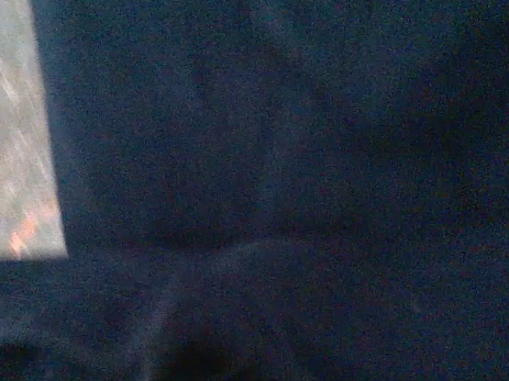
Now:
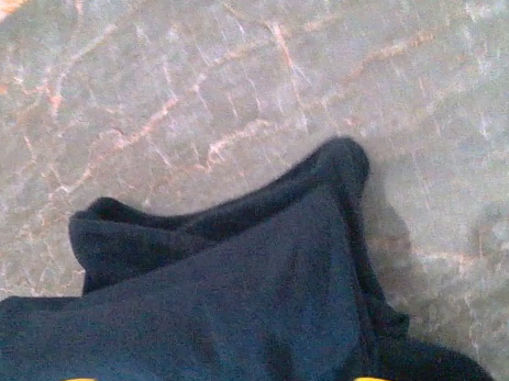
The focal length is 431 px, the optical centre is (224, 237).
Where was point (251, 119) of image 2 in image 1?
out of view
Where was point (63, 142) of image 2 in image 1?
out of view
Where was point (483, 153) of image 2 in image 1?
out of view
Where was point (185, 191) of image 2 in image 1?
out of view
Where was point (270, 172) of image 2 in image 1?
out of view
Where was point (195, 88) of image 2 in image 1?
out of view
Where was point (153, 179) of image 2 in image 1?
out of view
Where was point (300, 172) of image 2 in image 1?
out of view
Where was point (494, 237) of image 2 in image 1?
out of view
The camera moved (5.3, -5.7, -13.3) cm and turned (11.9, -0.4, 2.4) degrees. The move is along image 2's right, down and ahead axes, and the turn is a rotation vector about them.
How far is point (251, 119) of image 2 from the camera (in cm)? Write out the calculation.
In image 1: out of view, so can't triangulate
Estimated depth ~ 20.8 cm
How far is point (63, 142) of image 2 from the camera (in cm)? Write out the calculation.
In image 1: out of view, so can't triangulate
Estimated depth ~ 28.6 cm
